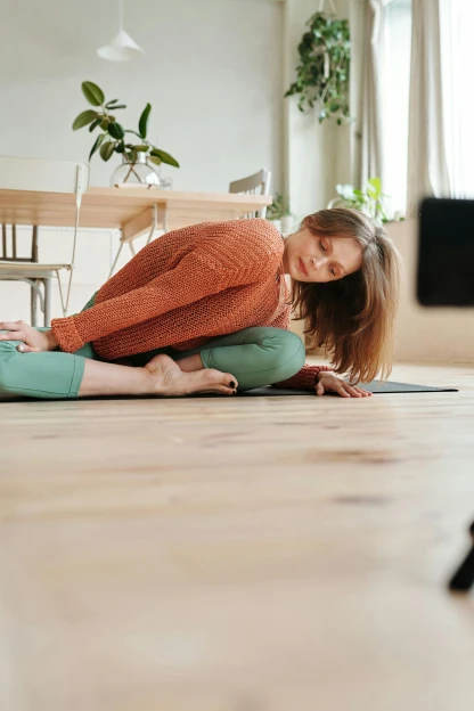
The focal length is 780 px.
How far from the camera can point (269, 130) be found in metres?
5.52

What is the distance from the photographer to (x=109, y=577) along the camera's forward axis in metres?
0.49

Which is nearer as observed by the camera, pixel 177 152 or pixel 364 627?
pixel 364 627

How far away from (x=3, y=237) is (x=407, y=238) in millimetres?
2076

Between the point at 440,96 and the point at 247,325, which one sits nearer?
the point at 247,325

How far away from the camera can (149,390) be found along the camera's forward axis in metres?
1.76

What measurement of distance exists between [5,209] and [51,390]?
1747mm

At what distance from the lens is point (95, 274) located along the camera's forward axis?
15.5 feet

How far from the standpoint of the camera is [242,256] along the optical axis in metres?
1.61

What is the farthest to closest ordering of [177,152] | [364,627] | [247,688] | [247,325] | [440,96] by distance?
[177,152], [440,96], [247,325], [364,627], [247,688]

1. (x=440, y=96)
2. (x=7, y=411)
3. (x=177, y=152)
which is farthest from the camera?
(x=177, y=152)

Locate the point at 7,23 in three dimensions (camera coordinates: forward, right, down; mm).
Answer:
(5027, -1483, -2146)

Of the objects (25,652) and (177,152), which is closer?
(25,652)

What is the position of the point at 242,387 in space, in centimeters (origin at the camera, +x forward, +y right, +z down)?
(187, 1, 8)

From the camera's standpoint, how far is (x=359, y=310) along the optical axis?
171 centimetres

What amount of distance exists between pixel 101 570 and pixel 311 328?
1327mm

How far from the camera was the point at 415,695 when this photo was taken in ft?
1.08

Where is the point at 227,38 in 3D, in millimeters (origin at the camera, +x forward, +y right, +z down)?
(5431, -68, -2226)

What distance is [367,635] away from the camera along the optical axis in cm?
40

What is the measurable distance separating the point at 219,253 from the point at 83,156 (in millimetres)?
3875

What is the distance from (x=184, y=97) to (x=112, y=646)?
534 cm

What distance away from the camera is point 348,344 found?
1732mm

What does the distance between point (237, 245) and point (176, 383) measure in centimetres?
35
